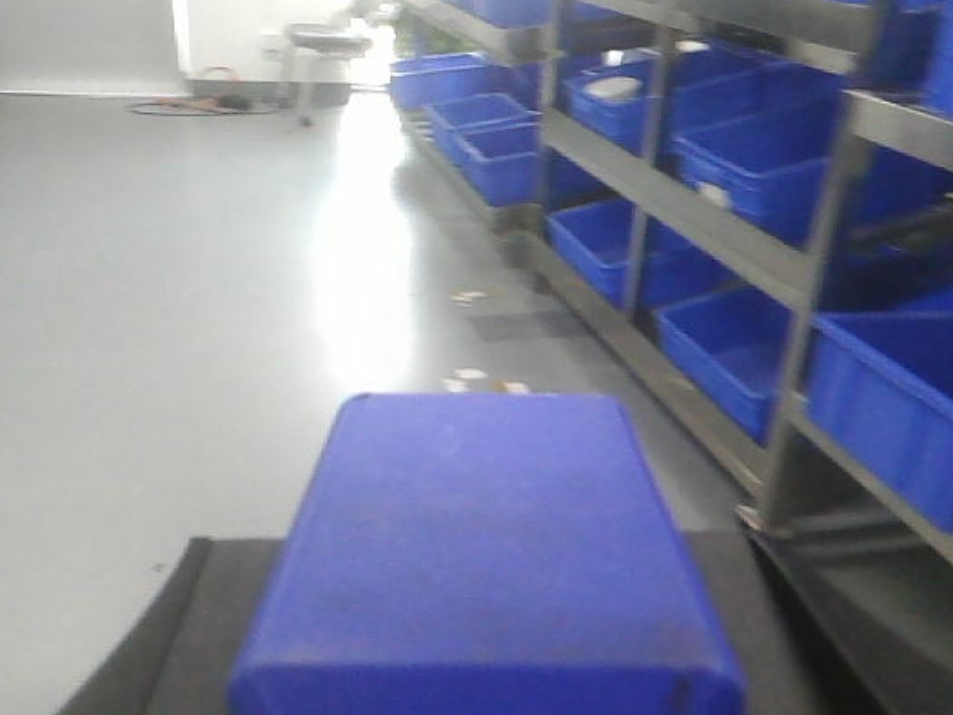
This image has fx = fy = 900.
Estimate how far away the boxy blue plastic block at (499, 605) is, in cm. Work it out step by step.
Physical size ≈ 4.1 cm
Endpoints: (260, 605), (710, 605)
Apparent size = 710 − 260 = 450 px
Depth = focal length × physical size / apparent size = 900 × 4.1 / 450 = 8.2 cm
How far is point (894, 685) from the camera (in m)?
0.081
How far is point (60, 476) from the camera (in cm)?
184.0
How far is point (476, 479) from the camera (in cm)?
10.2
